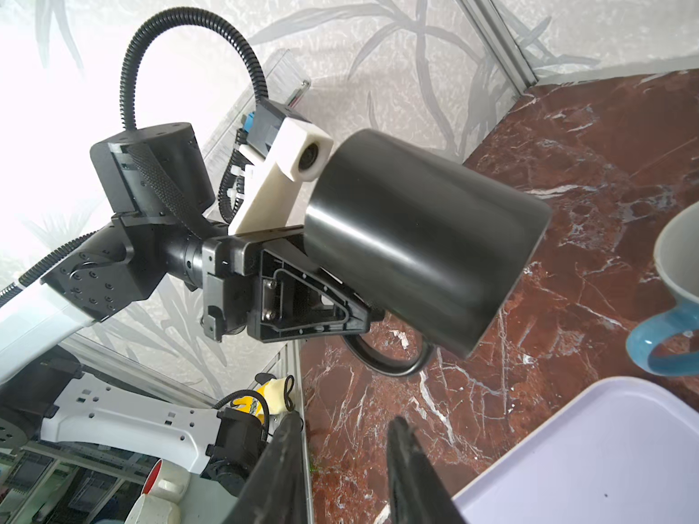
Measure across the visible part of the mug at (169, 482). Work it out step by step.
Physical size ≈ 9.6 cm
Endpoints: (149, 474), (186, 489)
Apparent size = sqrt((186 - 149)^2 + (489 - 474)^2) = 40 px
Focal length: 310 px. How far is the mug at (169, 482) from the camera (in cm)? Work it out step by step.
Depth = focal length * physical size / apparent size = 310 * 9.6 / 40 = 74.4 cm
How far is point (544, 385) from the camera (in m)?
0.296
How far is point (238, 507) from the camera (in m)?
0.061
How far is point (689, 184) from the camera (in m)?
0.296
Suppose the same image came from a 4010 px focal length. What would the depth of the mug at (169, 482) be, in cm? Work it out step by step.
Depth = focal length * physical size / apparent size = 4010 * 9.6 / 40 = 962.4 cm
